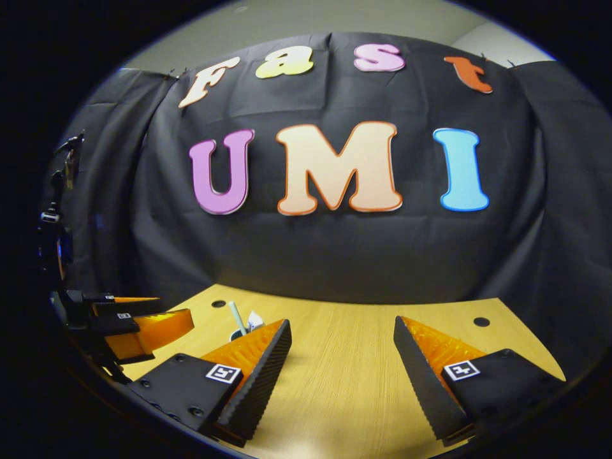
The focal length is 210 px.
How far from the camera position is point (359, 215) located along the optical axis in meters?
0.611

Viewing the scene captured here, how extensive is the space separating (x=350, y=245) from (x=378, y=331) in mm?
315

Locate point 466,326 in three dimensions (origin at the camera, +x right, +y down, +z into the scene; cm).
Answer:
(46.3, 33.5, 40.3)

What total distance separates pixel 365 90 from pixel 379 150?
0.263 metres

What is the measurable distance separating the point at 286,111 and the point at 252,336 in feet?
2.419

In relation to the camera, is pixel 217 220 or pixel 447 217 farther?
pixel 217 220

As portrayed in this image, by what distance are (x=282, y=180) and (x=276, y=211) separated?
119 mm

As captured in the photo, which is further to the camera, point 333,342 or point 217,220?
point 217,220

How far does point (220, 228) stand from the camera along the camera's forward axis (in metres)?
0.749

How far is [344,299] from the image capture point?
27.40 inches

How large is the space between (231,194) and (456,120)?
0.844m

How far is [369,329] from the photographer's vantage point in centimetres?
48.5

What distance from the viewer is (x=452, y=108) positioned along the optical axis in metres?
0.440

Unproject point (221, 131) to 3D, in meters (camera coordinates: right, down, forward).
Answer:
(-0.340, -0.413, 0.646)

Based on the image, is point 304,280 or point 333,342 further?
point 304,280

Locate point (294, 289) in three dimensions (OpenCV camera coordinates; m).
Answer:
(-0.051, 0.254, 0.744)

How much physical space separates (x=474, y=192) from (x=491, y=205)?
95 mm

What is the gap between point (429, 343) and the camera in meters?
0.089

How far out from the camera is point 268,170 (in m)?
0.673

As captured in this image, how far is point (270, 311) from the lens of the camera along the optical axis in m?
0.599

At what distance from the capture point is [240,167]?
0.678 meters
